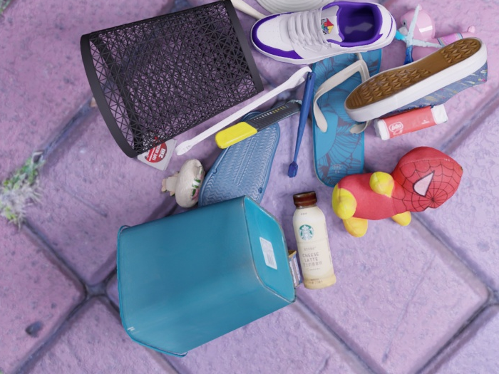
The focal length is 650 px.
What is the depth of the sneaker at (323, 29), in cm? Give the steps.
Opposite edges: (255, 47), (394, 18)
Physical size across the view ≈ 23.0 cm
Size in pixels = √((394 - 255)² + (47 - 18)²) = 142 px
Distance = focal length × physical size / size in pixels = 650 × 23.0 / 142 = 105.3 cm
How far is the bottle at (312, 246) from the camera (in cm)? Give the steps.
Opposite edges: (303, 192), (320, 289)
Physical size across the view ≈ 16.9 cm
Size in pixels = √((320 - 303)² + (289 - 192)²) = 98 px
Distance = focal length × physical size / size in pixels = 650 × 16.9 / 98 = 112.1 cm
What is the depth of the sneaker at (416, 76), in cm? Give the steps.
Opposite edges: (346, 112), (486, 54)
Physical size across the view ≈ 23.9 cm
Size in pixels = √((486 - 346)² + (112 - 54)²) = 152 px
Distance = focal length × physical size / size in pixels = 650 × 23.9 / 152 = 102.2 cm
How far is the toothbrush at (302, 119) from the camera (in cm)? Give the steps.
Opposite edges: (312, 71), (292, 177)
Physical size across the view ≈ 18.6 cm
Size in pixels = √((312 - 292)² + (177 - 71)²) = 108 px
Distance = focal length × physical size / size in pixels = 650 × 18.6 / 108 = 111.9 cm
